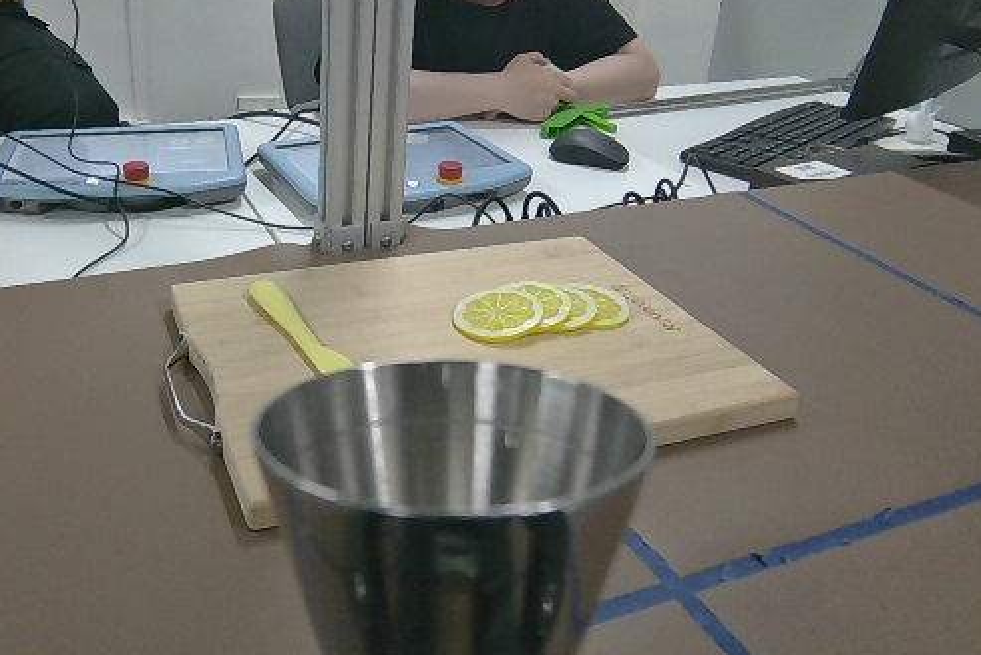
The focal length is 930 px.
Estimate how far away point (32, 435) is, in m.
0.504
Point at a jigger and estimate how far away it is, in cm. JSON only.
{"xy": [470, 460], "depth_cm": 13.6}
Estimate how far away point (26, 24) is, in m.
1.494
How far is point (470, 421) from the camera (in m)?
0.136
